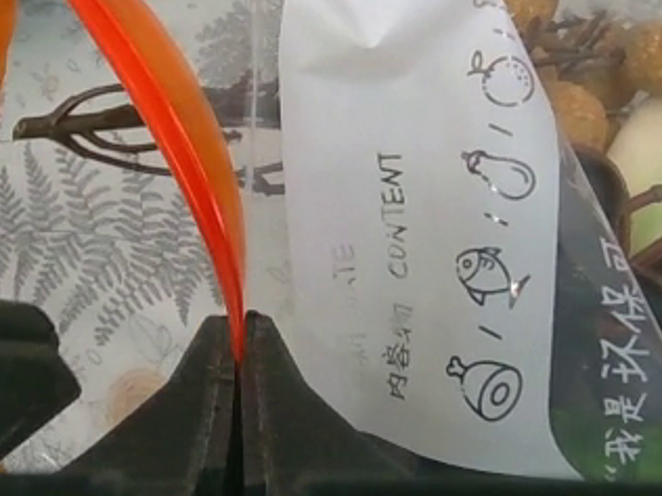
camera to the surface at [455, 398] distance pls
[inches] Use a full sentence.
The surface at [455, 398] appears at a camera distance of 6.0 in.
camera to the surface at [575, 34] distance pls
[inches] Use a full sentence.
The surface at [575, 34] appears at a camera distance of 11.7 in.
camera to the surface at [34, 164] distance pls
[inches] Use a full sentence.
The surface at [34, 164] appears at a camera distance of 14.9 in.
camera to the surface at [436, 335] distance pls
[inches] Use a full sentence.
The surface at [436, 335] appears at a camera distance of 6.0 in.
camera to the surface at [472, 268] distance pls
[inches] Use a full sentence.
The surface at [472, 268] appears at a camera distance of 6.0 in.
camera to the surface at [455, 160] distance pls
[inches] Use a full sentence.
The surface at [455, 160] appears at a camera distance of 6.0 in.
